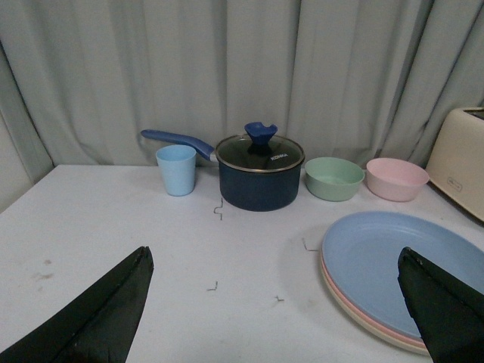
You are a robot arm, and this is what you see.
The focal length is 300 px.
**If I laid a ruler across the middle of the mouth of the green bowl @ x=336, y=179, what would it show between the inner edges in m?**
approx. 0.106 meters

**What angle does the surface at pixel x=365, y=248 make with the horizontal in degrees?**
approx. 2 degrees

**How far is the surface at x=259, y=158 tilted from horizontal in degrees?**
approx. 9 degrees

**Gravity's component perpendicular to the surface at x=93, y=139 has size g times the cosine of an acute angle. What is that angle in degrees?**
approx. 79 degrees

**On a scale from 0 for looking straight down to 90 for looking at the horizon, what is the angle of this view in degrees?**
approx. 61 degrees

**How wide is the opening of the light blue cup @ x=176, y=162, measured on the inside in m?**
approx. 0.068 meters

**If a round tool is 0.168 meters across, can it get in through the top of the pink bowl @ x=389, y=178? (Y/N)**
N

